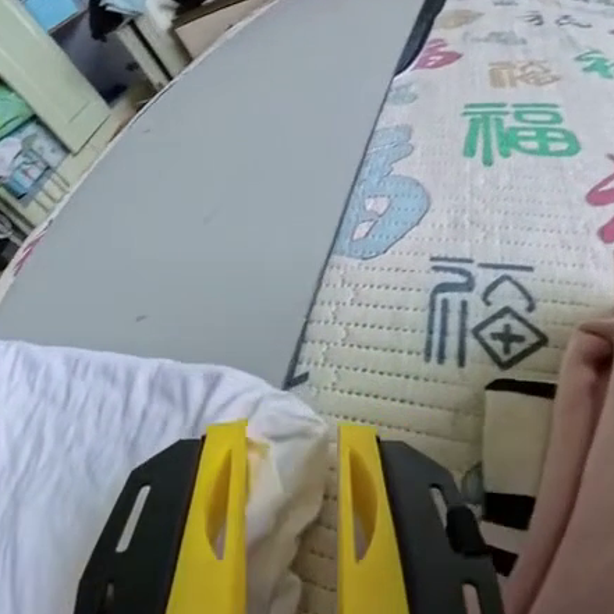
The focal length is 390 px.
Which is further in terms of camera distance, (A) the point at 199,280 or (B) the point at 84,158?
(B) the point at 84,158

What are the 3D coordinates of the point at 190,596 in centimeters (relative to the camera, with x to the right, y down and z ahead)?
(-2.2, 5.1, 5.5)

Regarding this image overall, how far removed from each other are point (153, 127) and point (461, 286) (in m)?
0.58

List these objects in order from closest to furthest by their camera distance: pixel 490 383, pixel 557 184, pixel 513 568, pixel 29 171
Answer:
pixel 513 568 < pixel 490 383 < pixel 557 184 < pixel 29 171

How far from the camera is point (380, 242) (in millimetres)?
298

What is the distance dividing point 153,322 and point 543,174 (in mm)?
342

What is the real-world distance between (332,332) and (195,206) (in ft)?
0.73

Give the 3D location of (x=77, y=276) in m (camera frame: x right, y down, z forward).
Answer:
(-0.254, -0.049, 0.407)

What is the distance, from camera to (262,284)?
298 millimetres

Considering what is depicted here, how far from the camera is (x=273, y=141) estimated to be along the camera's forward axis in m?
0.43

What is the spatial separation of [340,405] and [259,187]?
24.1 cm

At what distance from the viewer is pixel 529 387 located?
0.19 metres

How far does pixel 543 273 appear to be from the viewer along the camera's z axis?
0.785 ft

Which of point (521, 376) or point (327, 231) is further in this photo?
point (327, 231)

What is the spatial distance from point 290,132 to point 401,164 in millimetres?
145

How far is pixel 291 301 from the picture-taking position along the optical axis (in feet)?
0.92

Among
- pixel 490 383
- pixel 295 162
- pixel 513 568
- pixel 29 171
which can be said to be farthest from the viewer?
pixel 29 171

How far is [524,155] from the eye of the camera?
31.7 cm

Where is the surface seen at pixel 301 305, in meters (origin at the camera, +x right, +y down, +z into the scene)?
(-0.004, -0.001, 0.275)

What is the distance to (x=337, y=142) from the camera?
1.286 feet

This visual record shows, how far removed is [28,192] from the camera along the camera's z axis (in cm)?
206.2

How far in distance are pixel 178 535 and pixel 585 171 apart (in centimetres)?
37.6

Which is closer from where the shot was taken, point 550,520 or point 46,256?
point 550,520
